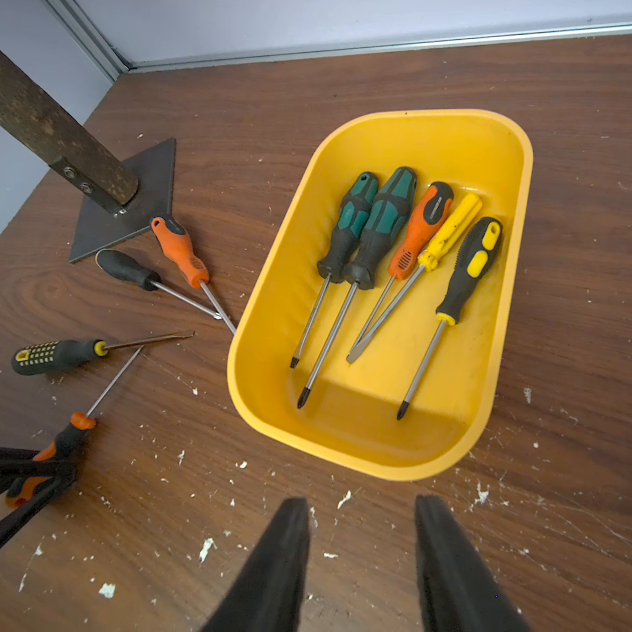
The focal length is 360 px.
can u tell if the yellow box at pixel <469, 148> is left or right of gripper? right
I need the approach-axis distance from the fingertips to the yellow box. 24.3 cm
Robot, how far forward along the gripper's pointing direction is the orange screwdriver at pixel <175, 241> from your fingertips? 30.0 cm
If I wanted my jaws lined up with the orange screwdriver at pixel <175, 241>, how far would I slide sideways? left by 18.6 cm
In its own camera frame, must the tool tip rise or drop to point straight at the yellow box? up
